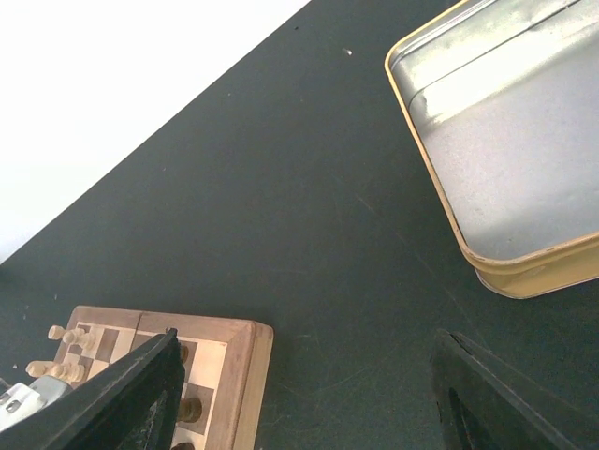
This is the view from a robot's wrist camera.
Seen from the camera, point (542,377) lies at a depth of 0.185 m.
In terms of distance to the camera, between point (442,412) and point (533,132) the larger belongs to point (533,132).
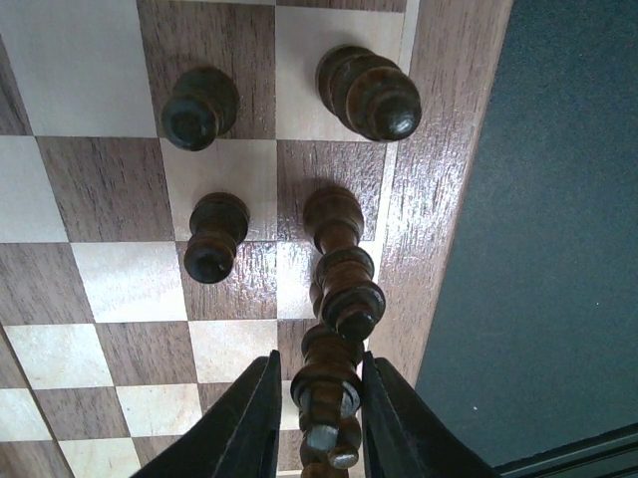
Seen from the camera, point (162,332) lies at a depth of 0.131 m.
In terms of distance to the camera, between point (454,166) and point (129,436) the larger belongs to point (129,436).
